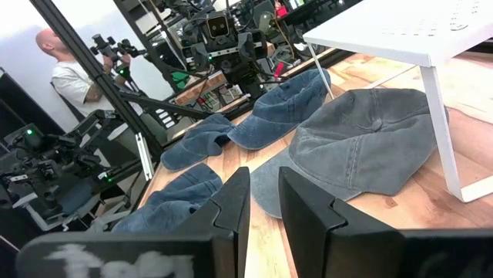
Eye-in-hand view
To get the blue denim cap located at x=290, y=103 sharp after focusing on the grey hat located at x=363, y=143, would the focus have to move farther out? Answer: Yes.
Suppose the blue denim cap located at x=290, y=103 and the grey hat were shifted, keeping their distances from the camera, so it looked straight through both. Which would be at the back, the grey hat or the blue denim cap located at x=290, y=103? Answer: The blue denim cap.
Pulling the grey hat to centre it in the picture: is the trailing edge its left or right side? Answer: Right.
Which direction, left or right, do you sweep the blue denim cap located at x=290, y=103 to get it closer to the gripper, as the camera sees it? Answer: Left.
